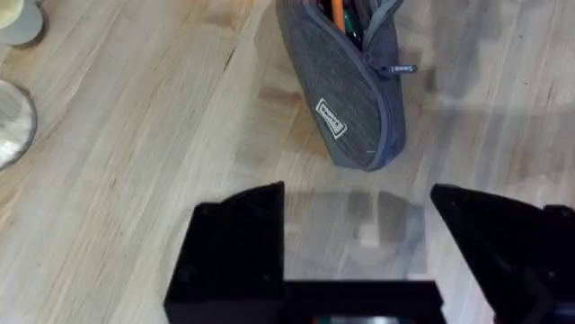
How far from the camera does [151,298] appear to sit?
1.012ft

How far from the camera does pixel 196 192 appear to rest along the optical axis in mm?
328

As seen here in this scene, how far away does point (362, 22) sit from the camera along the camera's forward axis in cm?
31.7

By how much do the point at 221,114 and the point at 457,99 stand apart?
25.2 centimetres

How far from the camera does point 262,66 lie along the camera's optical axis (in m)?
0.355

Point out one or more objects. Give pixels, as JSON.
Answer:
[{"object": "zip cord", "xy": [393, 68]}]

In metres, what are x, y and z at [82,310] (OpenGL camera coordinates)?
(-0.190, -0.136, -0.306)

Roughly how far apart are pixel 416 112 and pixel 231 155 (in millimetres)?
199

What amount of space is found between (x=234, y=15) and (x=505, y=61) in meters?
0.303

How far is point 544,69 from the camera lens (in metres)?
0.355

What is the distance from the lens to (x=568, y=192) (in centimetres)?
33.0

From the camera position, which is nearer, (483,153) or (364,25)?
(364,25)

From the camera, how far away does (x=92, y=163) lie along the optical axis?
334mm

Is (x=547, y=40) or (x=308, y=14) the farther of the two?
(x=547, y=40)

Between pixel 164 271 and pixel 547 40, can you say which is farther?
pixel 547 40

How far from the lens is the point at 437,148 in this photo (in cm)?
33.8

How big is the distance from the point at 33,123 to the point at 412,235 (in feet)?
1.319

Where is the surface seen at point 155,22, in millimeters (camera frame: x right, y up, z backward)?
(-144, 159, -366)
